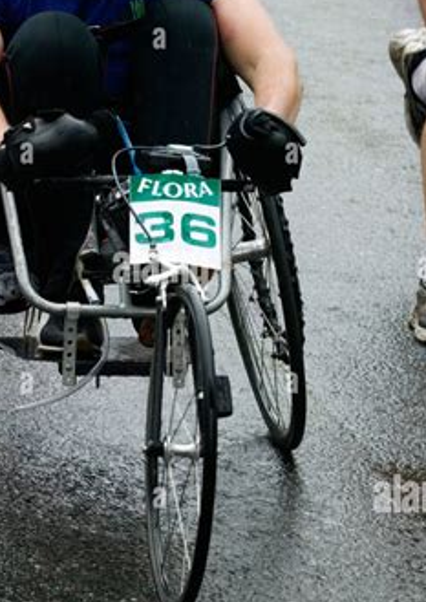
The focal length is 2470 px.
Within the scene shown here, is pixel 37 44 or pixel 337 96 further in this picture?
pixel 337 96

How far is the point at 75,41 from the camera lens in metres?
5.44

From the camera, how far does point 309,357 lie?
22.5ft

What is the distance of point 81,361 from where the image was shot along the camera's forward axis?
217 inches

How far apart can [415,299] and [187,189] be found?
7.16ft

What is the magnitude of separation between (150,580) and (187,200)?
0.82 meters

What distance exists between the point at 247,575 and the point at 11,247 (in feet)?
2.90

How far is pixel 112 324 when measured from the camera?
6.87 m

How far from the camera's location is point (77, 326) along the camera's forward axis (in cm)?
542

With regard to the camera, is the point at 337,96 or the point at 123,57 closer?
the point at 123,57

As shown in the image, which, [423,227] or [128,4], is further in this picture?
[423,227]

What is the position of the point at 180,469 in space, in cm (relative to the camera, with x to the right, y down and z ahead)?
(-7, 35, 516)

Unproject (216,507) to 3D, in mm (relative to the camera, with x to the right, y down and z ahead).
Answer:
(8, 476, 5703)

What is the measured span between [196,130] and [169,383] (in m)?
0.84

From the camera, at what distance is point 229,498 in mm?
5789

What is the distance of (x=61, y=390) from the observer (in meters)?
6.40

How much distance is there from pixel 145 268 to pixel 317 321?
78.5 inches

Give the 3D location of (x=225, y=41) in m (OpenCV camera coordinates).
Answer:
(0.03, -0.60, 5.71)

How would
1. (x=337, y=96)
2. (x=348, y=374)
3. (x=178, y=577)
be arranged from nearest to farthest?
1. (x=178, y=577)
2. (x=348, y=374)
3. (x=337, y=96)

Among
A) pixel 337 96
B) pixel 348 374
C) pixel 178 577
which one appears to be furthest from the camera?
pixel 337 96

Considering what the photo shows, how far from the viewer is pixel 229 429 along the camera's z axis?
6.25 metres

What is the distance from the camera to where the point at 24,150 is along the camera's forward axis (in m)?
5.11

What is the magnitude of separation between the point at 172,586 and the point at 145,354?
2.05 ft
